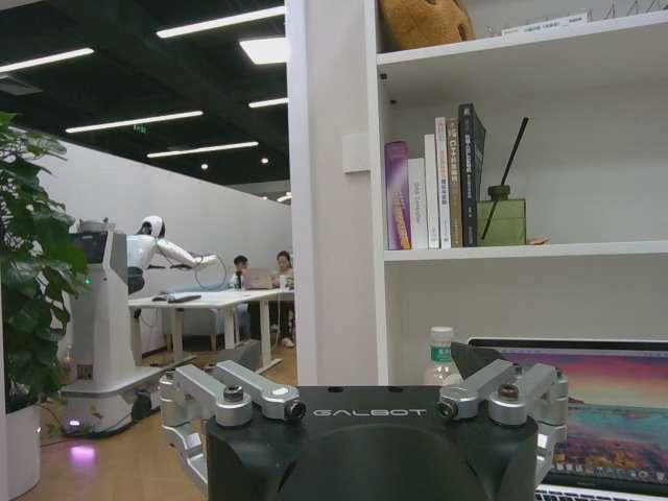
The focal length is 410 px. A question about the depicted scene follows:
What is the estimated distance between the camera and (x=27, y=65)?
509.9 cm

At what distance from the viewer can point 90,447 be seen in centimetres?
238.3

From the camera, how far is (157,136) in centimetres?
689.0

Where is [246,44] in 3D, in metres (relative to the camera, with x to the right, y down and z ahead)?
(-1.018, -2.468, 4.766)

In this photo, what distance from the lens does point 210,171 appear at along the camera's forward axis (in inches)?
268.25

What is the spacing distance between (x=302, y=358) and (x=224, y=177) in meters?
6.208

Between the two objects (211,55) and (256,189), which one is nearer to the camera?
(211,55)

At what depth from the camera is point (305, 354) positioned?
39.78 inches

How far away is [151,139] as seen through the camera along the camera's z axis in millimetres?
6827

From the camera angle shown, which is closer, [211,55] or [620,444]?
[620,444]

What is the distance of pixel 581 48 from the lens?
673 mm

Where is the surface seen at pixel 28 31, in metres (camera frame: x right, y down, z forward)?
(-3.551, -2.607, 4.758)

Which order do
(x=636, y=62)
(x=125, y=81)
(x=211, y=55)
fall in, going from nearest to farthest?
(x=636, y=62), (x=211, y=55), (x=125, y=81)

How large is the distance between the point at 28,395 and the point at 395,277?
203.0 centimetres

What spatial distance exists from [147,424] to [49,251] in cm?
131.7

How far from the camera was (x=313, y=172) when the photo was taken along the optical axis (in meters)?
1.009

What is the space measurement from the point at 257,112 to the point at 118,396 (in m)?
5.144

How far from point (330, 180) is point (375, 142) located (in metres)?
0.291

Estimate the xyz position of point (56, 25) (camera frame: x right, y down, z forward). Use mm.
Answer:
(-3162, -2629, 4659)

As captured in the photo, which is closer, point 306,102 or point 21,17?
point 306,102

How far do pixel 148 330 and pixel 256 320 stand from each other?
124.5 cm

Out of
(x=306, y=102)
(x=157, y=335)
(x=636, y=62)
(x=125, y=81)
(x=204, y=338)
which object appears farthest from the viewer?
(x=125, y=81)

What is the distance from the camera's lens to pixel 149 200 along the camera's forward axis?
4.447 metres
